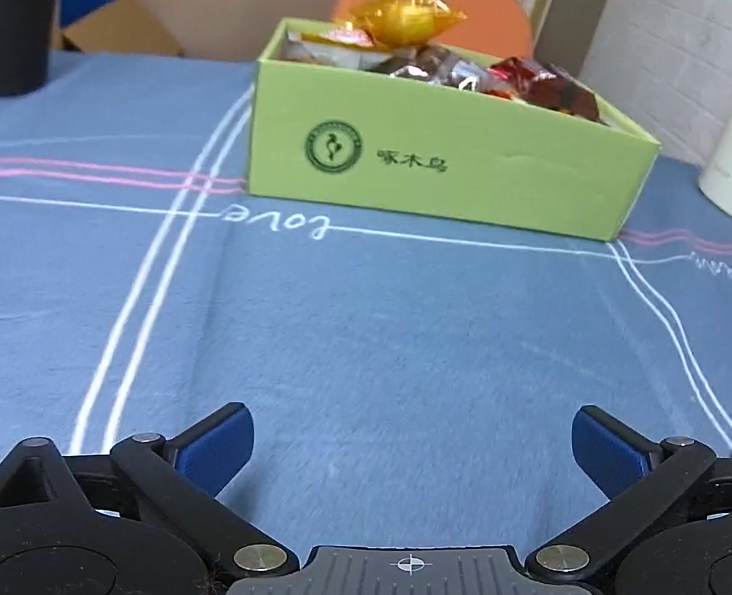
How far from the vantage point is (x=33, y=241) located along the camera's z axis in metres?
0.249

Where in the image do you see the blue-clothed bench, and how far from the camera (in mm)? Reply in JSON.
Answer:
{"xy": [373, 325], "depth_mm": 253}

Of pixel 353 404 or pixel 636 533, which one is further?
pixel 353 404

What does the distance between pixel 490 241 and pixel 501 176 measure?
0.148 feet

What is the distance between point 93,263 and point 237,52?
76.2 cm

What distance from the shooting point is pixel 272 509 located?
16.8 centimetres

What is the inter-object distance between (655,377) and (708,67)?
29.69 inches

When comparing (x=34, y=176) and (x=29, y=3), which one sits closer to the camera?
(x=34, y=176)

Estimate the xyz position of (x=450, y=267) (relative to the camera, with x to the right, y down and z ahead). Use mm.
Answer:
(50, -18, 304)

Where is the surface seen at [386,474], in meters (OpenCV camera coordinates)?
(0.007, 0.067, 0.189)

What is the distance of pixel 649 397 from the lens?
24.5 cm

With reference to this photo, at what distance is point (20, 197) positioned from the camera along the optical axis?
27.7 cm

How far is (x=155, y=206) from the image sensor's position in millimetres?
296

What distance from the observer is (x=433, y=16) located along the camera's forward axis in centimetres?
32.0

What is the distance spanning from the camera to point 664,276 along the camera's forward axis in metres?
0.352

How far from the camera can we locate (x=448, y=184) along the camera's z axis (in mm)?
332

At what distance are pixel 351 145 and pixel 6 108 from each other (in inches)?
13.71

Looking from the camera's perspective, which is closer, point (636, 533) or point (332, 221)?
point (636, 533)
